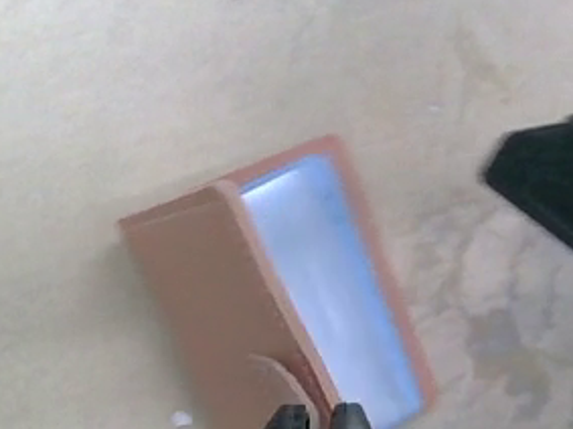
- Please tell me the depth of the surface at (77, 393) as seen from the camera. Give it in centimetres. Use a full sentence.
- The camera's distance to the surface at (77, 393) comes out to 24.0 centimetres.
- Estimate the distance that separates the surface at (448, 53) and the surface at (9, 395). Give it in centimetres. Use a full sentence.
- Measured point to point, the surface at (448, 53) and the surface at (9, 395) are 19.5 centimetres apart.
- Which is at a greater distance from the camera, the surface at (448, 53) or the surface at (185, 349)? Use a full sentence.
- Of the two, the surface at (448, 53) and the surface at (185, 349), the farther is the surface at (448, 53).
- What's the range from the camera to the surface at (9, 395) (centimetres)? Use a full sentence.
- The picture puts the surface at (9, 395) at a depth of 23.3 centimetres.
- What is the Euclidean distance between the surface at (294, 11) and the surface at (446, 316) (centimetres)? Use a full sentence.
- The surface at (294, 11) and the surface at (446, 316) sit about 12.2 centimetres from each other.
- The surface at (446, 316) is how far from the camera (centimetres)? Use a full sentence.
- The distance from the camera to the surface at (446, 316) is 28.8 centimetres.
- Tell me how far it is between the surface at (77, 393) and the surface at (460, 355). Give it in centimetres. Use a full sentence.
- The distance from the surface at (77, 393) to the surface at (460, 355) is 13.7 centimetres.
